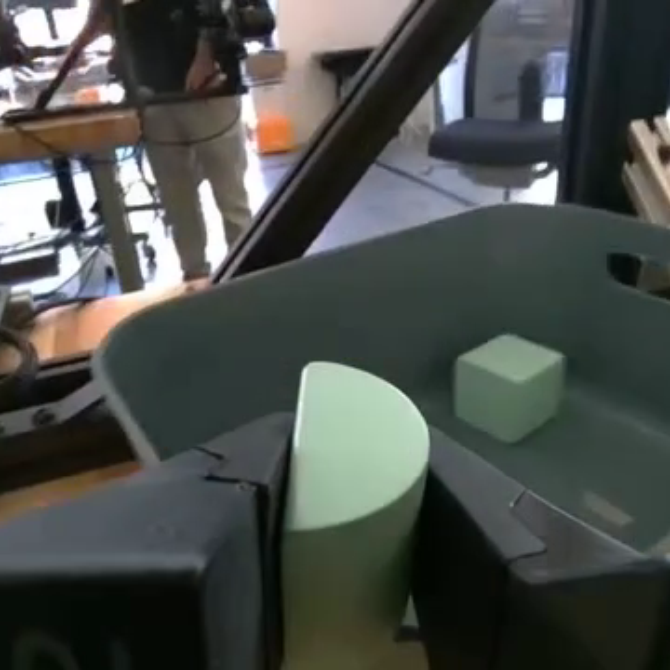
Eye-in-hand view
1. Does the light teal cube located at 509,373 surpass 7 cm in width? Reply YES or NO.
NO
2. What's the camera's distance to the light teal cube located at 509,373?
about 23.8 cm
